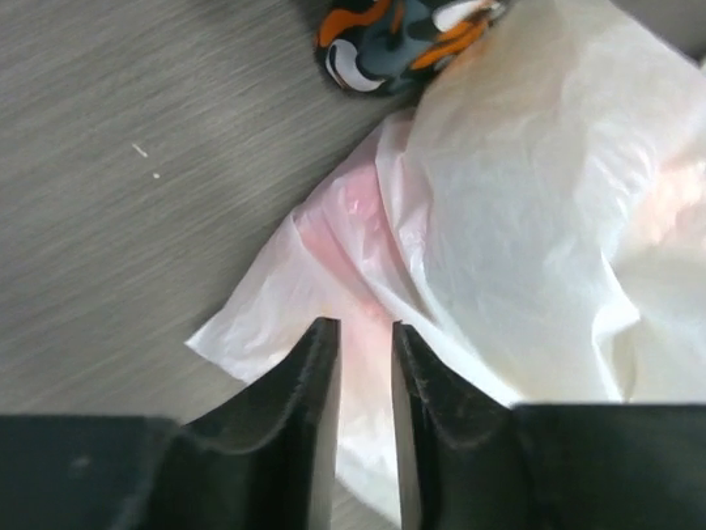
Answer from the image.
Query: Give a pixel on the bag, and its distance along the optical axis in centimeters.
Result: <544, 183>, 20.4 cm
